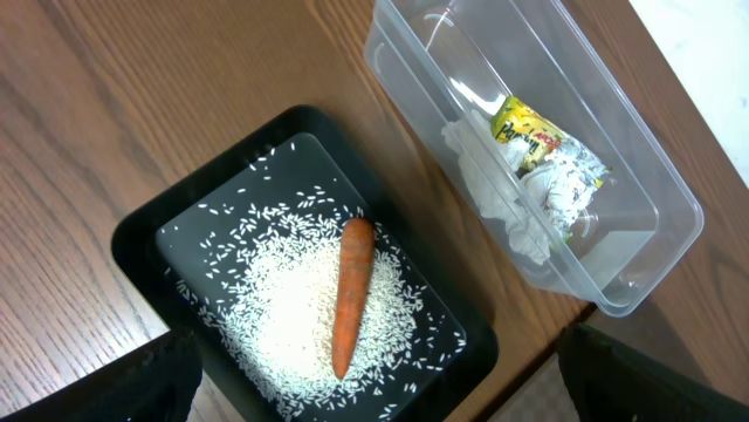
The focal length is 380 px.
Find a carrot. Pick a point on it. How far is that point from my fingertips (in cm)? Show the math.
Where the fingertips would meet: at (372, 346), depth ≈ 9.5 cm
Carrot: at (357, 239), depth ≈ 31.1 cm
Ahead = object depth - fingertip depth = 31.1 - 9.5 = 21.6 cm
Right of the fingertips ≈ -1.5 cm
Down from the fingertips ≈ -1.1 cm
Straight-line distance = sqrt(ahead^2 + right^2 + down^2) = sqrt(21.6^2 + (-1.5)^2 + (-1.1)^2) = 21.7 cm
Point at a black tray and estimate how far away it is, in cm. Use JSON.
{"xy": [146, 256], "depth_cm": 29.4}
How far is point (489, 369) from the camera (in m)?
0.320
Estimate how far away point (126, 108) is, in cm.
30.6
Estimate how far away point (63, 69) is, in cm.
29.9
